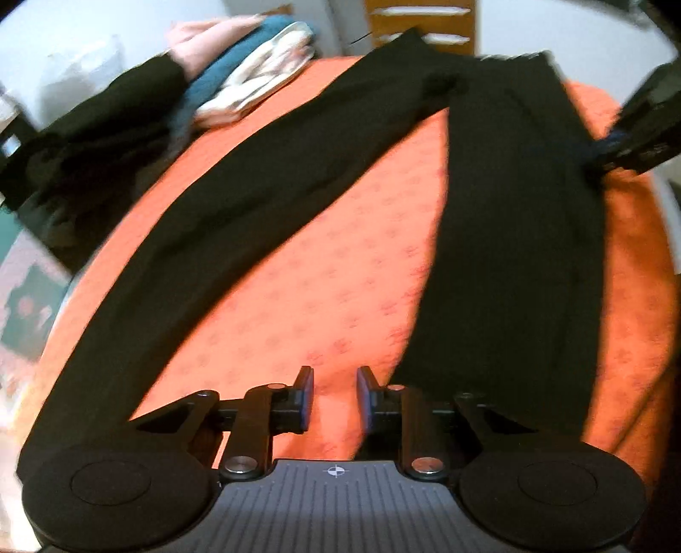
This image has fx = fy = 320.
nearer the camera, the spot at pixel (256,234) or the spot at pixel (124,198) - the spot at pixel (256,234)
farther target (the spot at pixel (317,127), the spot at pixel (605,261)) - the spot at pixel (317,127)
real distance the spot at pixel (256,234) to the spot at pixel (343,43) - 1276 mm
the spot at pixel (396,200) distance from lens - 235 mm
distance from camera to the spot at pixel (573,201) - 186 mm
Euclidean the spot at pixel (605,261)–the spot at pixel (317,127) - 282 mm
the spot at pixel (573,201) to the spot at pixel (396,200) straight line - 141 mm
